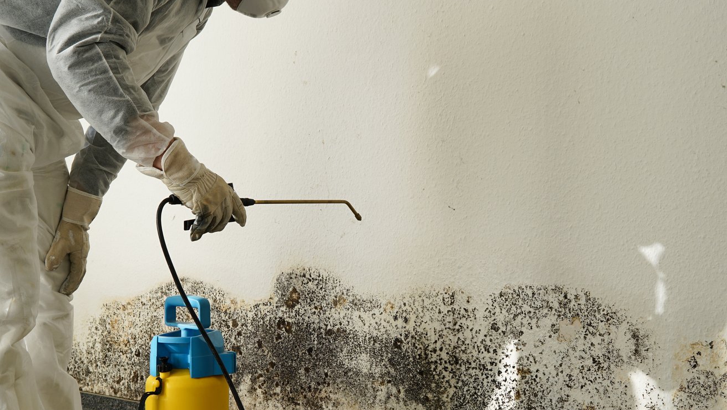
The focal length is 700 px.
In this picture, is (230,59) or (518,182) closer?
(518,182)

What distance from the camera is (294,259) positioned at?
6.54ft

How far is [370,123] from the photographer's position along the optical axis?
1893mm

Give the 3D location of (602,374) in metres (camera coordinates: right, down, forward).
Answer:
(0.53, 0.38, 1.62)

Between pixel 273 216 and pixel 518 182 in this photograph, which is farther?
pixel 273 216

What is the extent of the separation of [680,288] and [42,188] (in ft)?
4.51

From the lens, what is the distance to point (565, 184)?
166cm

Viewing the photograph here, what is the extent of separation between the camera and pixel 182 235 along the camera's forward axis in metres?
2.18

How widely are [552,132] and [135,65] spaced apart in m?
0.95

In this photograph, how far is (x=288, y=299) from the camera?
6.55 feet

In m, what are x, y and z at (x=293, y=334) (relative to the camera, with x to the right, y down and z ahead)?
(-0.20, 0.37, 1.98)

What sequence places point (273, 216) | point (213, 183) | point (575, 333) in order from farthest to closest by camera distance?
point (273, 216)
point (575, 333)
point (213, 183)

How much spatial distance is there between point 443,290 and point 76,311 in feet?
4.51

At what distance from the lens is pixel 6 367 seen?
1.17 metres

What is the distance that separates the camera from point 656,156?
1.57m

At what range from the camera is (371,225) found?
189cm

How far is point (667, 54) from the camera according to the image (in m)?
1.57

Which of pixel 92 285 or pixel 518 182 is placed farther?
pixel 92 285

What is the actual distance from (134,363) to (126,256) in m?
0.36

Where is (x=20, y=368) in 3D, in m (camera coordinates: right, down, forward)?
(-0.61, 0.29, 1.20)

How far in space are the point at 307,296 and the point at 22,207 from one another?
0.91m

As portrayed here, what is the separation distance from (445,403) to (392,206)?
1.68 ft

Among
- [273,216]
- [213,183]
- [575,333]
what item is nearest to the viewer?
[213,183]
